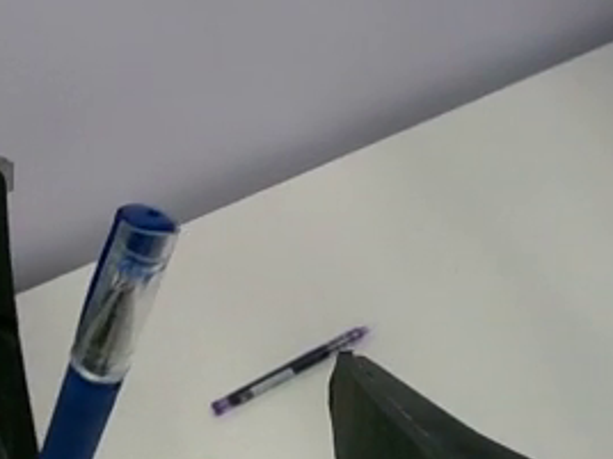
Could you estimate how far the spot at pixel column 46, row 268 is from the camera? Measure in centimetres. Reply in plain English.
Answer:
The spot at pixel column 46, row 268 lies at roughly 76.1 cm from the camera.
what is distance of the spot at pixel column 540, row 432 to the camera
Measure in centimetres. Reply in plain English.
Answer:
The spot at pixel column 540, row 432 lies at roughly 53.7 cm from the camera.
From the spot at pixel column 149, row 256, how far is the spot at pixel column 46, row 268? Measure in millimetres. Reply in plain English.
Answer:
The straight-line distance between the spot at pixel column 149, row 256 and the spot at pixel column 46, row 268 is 654 mm.
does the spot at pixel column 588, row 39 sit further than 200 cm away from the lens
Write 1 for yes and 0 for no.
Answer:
0
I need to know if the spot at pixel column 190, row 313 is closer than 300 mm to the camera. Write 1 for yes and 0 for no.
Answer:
0
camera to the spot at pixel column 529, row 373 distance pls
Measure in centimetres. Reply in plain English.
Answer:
The estimated depth of the spot at pixel column 529, row 373 from the camera is 56.7 cm.
